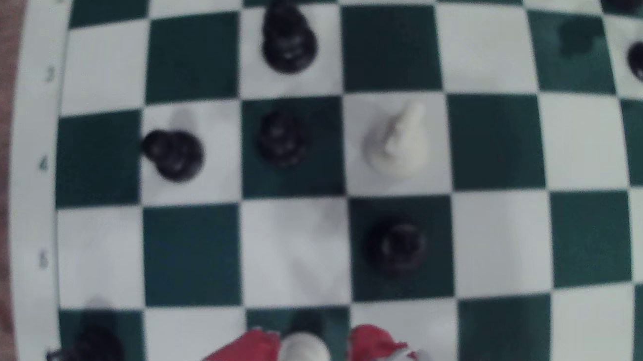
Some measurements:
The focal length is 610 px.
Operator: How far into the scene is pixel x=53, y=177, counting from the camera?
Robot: About 20.9 cm
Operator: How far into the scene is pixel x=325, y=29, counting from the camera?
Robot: About 21.4 cm
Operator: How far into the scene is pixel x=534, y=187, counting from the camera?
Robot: About 20.3 cm
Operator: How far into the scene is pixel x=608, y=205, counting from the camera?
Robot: About 20.1 cm
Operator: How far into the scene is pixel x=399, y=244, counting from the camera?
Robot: About 19.1 cm
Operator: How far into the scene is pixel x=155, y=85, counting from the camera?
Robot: About 21.3 cm
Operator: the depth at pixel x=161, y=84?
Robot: About 21.3 cm
